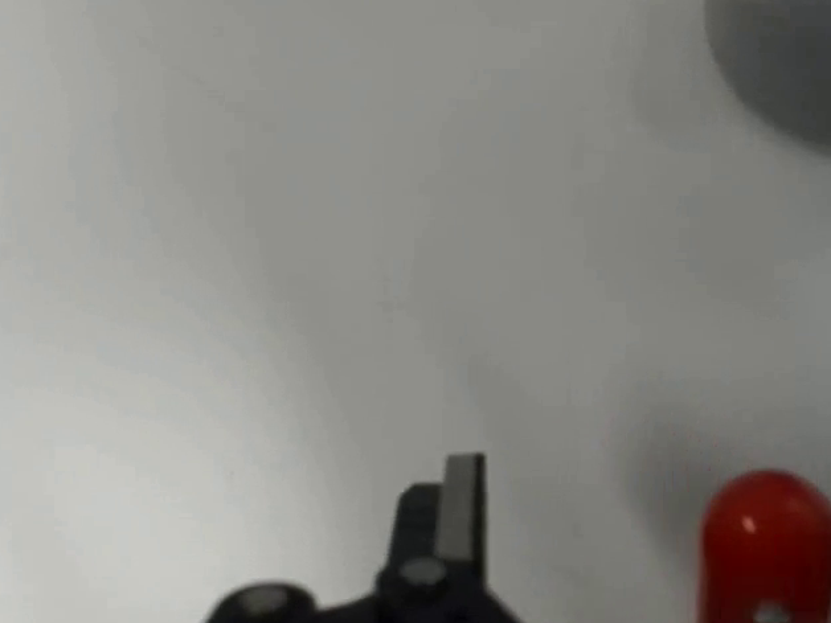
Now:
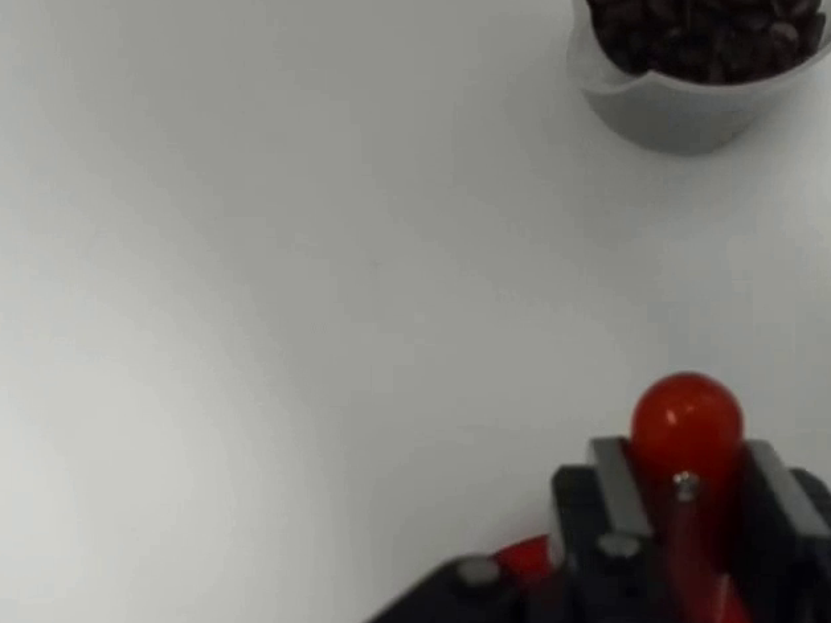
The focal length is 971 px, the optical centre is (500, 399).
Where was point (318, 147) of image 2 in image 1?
[338, 131]
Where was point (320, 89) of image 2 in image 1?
[348, 52]
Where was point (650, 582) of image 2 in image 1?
on the gripper
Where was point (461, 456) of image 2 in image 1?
hidden
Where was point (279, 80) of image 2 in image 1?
[294, 39]
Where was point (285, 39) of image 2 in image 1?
out of view
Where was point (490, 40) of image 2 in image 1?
out of view
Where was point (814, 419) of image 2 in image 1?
out of view
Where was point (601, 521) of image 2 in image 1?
on the gripper
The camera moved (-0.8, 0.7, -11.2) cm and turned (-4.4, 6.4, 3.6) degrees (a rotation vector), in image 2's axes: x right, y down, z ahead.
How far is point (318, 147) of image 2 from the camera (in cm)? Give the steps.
Match in image 1: (338, 131)
Lens distortion: small
Without the rotation = (338, 131) rotated by (4.4, -6.4, -3.6) degrees = (198, 55)
Parallax in x = 198 - 318 = -120 px
Pixels from centre = 198 - 500 = -302 px
Depth = (focal length * move right - pixels from centre * move ahead) / parallax = (971 * (-0.8) - (-302) * (-11.2)) / (-120) = (-776.8 - 3382.4) / (-120) = -4159.2 / (-120) = 34.7 cm
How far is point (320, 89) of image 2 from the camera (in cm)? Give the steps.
Match in image 1: (348, 52)
Lens distortion: small
Without the rotation = (348, 52) rotated by (4.4, -6.4, -3.6) degrees = (202, -31)
Parallax in y = -31 - 89 = -120 px
Pixels from centre = -31 - 399 = -430 px
Depth = (focal length * move down - pixels from centre * move ahead) / parallax = (971 * 0.7 - (-430) * (-11.2)) / (-120) = (679.7 - 4816) / (-120) = -4136.3 / (-120) = 34.5 cm
